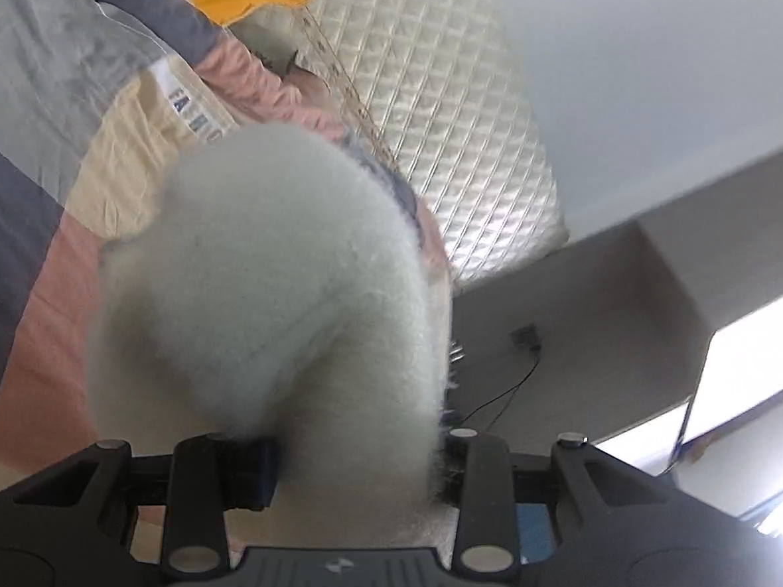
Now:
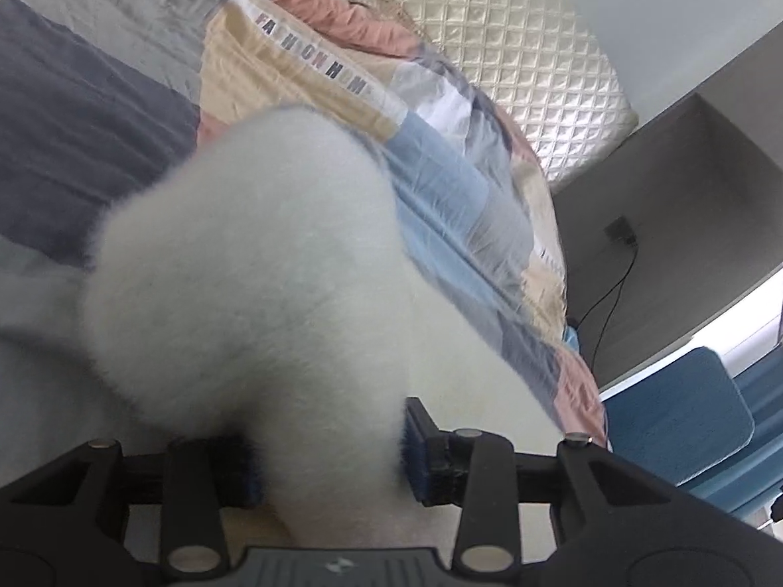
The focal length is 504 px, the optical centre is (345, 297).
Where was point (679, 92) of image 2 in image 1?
[618, 216]
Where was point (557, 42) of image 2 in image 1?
[502, 147]
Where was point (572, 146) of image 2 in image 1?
[494, 250]
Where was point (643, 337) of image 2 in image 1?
[527, 446]
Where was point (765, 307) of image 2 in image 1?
[659, 437]
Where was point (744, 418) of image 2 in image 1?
hidden
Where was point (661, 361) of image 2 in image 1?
hidden
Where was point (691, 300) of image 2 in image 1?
[582, 419]
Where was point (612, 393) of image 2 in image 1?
hidden
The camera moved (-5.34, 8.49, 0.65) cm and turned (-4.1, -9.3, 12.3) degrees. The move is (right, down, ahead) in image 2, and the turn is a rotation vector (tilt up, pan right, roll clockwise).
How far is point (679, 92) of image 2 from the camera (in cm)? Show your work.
Same point in image 1: (618, 216)
Lens distortion: too large to triangulate
Depth by eye ≈ 118.2 cm
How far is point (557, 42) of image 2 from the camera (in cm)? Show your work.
Same point in image 1: (502, 147)
Lens distortion: too large to triangulate
Depth by eye ≈ 97.3 cm
